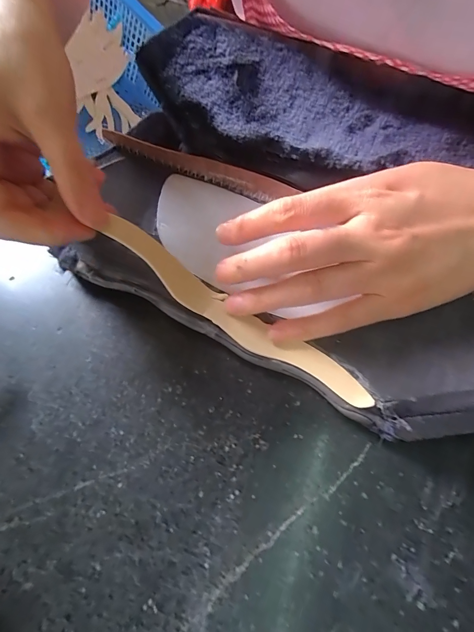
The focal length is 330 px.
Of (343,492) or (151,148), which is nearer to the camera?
(343,492)

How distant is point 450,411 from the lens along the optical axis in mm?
158

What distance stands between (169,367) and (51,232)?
9.8 centimetres

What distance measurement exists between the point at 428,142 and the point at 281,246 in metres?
0.13

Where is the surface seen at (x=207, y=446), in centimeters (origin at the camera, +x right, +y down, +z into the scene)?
(-1.6, 7.1, 17.8)

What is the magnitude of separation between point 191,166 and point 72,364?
15.4cm

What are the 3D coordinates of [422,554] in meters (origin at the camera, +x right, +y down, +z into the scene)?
(0.086, 0.111, 0.152)

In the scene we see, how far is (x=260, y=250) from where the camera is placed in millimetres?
166

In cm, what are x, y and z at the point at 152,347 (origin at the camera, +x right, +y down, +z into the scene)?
(-5.3, 1.9, 20.5)

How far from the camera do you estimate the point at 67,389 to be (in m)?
0.20

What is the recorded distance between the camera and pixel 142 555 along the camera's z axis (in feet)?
0.52

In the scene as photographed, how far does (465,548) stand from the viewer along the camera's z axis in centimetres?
15.2

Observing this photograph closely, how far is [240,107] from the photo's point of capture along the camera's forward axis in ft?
0.71

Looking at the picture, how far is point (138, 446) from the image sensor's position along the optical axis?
0.18 metres

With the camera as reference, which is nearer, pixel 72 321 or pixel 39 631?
pixel 39 631

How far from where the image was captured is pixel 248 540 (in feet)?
0.52

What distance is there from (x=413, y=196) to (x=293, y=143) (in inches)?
3.55

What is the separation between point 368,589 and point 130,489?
0.400ft

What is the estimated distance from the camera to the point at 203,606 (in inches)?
5.84

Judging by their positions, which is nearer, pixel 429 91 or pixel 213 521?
pixel 213 521

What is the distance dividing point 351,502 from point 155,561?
99 millimetres
